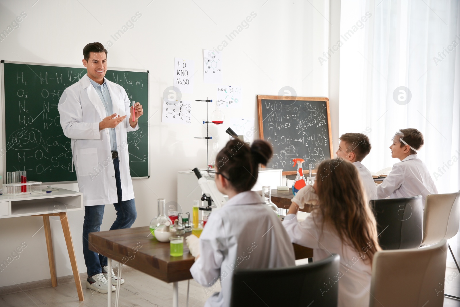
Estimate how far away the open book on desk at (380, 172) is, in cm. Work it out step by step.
Endpoints: (371, 174), (391, 168)
True span ≈ 20.7 cm
Span in the image = √((391 - 371)² + (174 - 168)²) = 21 px
Focal length ≈ 400 px
Depth = focal length × true span / span in the image = 400 × 20.7 / 21 = 394.3 cm
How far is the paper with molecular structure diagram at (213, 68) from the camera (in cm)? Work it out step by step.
Endpoints: (212, 50), (213, 83)
True span ≈ 34.8 cm
Span in the image = √((213 - 212)² + (83 - 50)²) = 33 px
Depth = focal length × true span / span in the image = 400 × 34.8 / 33 = 421.8 cm
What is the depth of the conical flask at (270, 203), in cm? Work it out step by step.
Endpoints: (265, 185), (277, 215)
True span ≈ 16.6 cm
Span in the image = √((277 - 265)² + (215 - 185)²) = 32 px
Depth = focal length × true span / span in the image = 400 × 16.6 / 32 = 207.5 cm
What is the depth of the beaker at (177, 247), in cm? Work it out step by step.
Endpoints: (177, 235), (176, 256)
True span ≈ 8.0 cm
Span in the image = √((177 - 176)² + (256 - 235)²) = 21 px
Depth = focal length × true span / span in the image = 400 × 8.0 / 21 = 152.4 cm
